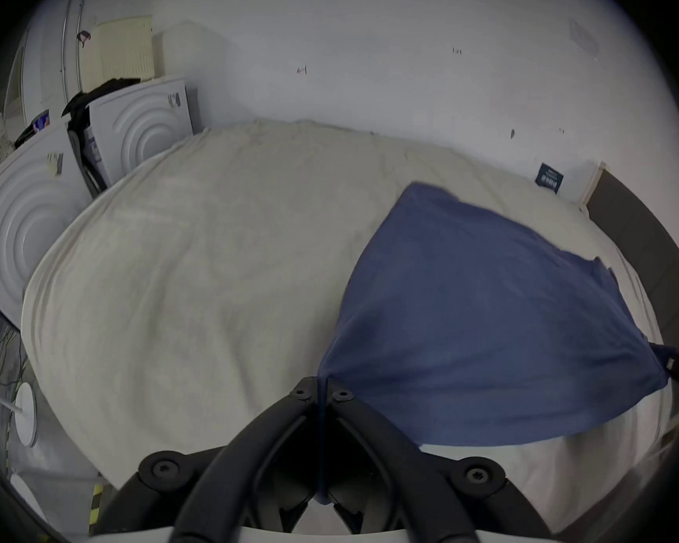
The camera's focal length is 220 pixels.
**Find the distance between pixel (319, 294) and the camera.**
Somewhere near 22.7 cm.

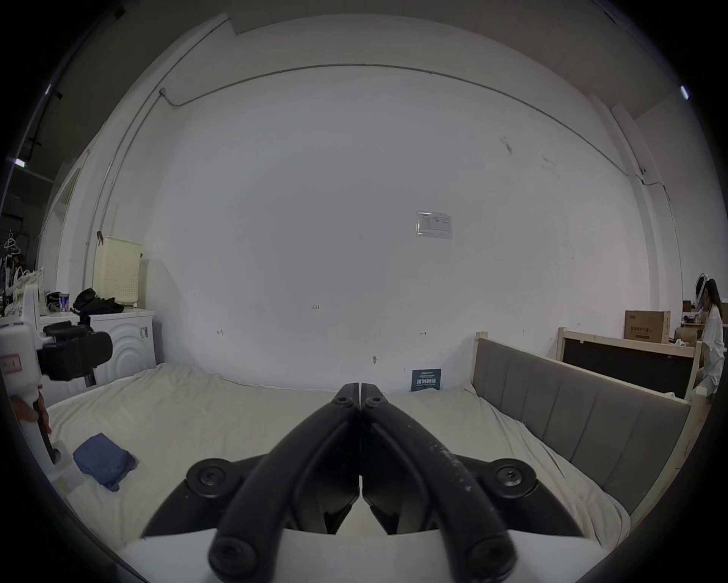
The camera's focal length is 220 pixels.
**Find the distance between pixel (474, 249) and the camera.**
Somewhere near 122.0 cm.

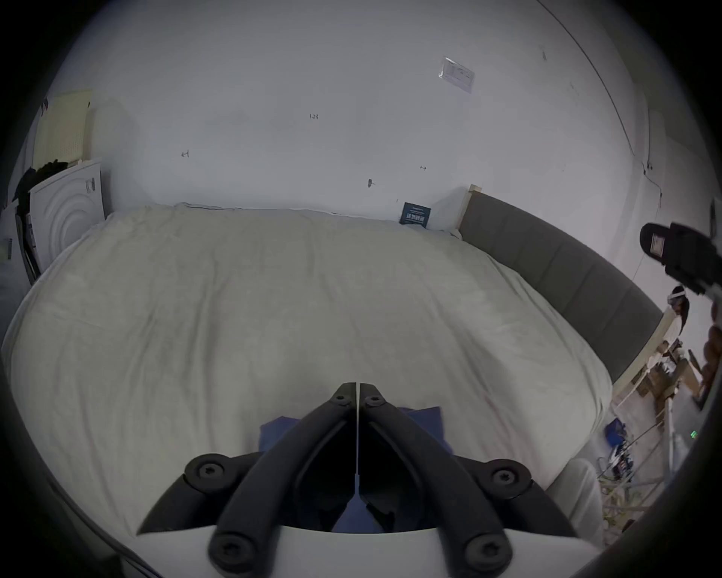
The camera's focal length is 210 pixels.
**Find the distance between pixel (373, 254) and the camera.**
Somewhere near 66.1 cm.

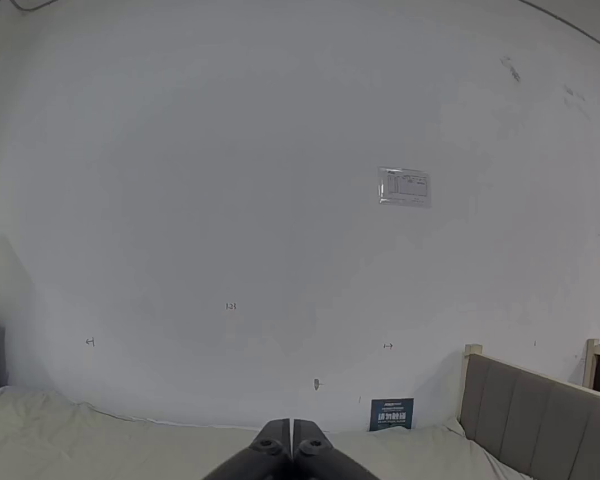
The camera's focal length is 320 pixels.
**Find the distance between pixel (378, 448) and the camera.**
Somewhere near 88.9 cm.

